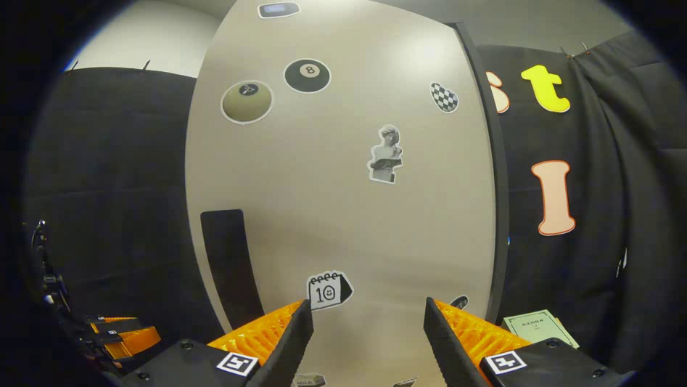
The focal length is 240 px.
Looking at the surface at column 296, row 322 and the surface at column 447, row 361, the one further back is the surface at column 296, row 322.
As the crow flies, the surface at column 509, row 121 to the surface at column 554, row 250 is 57.3cm.
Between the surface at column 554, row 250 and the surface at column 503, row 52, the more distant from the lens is the surface at column 503, row 52.
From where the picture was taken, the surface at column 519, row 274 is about 60.3cm away.
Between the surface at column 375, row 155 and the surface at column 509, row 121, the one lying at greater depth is the surface at column 509, row 121.
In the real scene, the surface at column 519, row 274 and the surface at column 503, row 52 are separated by 108.7cm, point to point.
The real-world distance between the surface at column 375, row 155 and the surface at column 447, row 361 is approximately 19.9cm.
